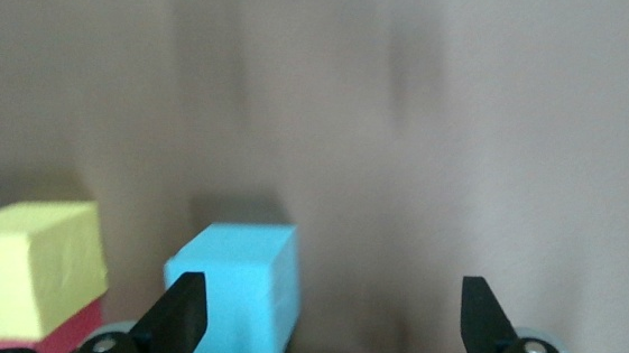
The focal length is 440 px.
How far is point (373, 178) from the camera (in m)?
0.28
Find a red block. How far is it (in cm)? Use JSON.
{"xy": [85, 321], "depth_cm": 29.0}
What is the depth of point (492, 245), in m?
0.28
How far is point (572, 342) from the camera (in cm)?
28.0
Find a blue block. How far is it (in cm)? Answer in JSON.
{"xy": [248, 261], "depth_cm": 23.4}
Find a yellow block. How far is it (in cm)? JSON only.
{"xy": [53, 270], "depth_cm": 25.6}
